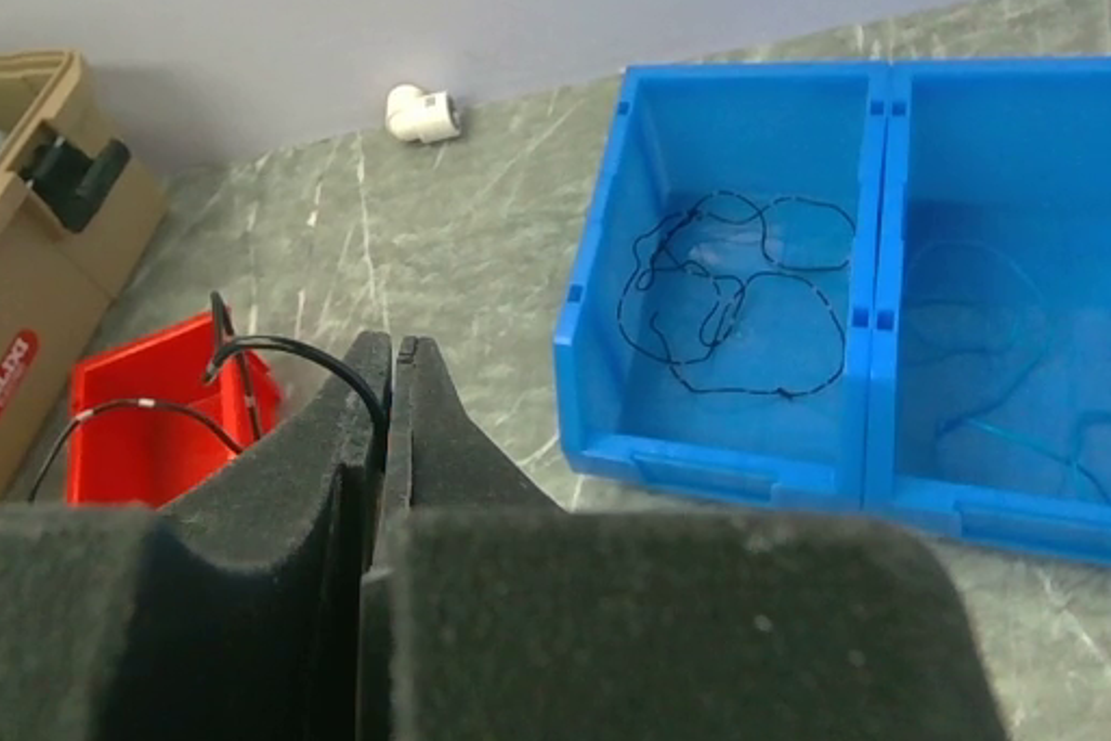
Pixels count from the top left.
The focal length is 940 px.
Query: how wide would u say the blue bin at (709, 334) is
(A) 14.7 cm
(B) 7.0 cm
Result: A
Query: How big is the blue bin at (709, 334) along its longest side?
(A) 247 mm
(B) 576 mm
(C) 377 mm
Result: A
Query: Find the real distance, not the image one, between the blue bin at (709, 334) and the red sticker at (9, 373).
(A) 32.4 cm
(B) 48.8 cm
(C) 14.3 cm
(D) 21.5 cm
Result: B
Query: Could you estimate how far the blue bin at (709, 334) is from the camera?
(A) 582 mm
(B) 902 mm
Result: A
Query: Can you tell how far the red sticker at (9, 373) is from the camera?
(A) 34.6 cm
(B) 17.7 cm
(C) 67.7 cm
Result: C
